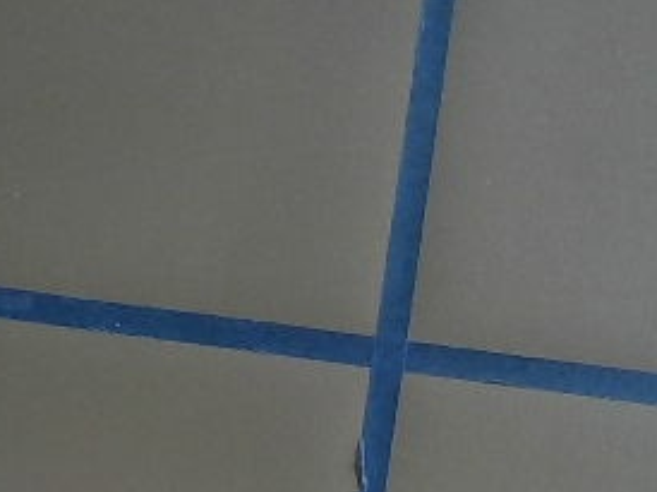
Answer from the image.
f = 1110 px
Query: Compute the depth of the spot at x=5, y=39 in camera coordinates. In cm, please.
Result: Approximately 37.8 cm.
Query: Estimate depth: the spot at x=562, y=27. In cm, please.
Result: Approximately 36.6 cm.
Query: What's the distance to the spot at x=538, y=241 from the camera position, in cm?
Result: Approximately 35.5 cm.
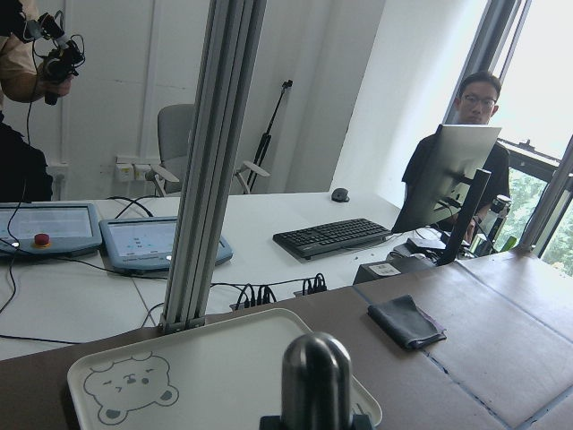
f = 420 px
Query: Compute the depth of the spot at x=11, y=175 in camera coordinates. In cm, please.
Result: Approximately 122.6 cm.
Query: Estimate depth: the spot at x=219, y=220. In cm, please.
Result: Approximately 61.8 cm.
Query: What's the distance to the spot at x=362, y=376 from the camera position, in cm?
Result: Approximately 68.0 cm.
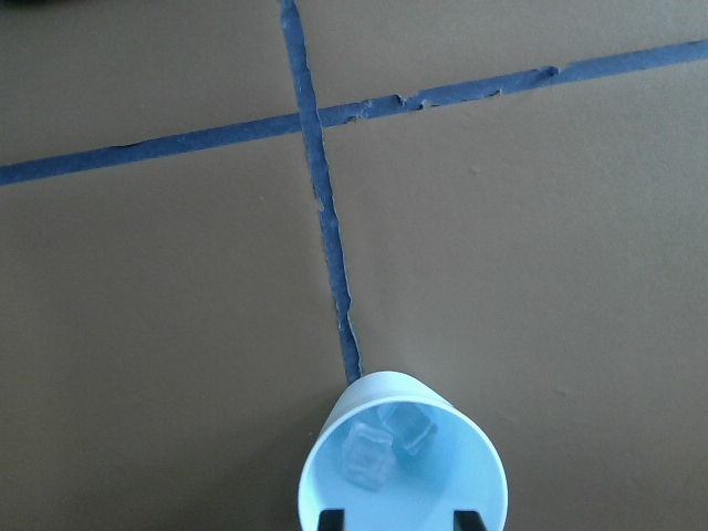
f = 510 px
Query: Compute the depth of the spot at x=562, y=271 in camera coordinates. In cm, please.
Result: Approximately 26.8 cm.
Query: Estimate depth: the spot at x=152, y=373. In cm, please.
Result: Approximately 27.0 cm.
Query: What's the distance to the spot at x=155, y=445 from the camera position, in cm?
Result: Approximately 27.1 cm.
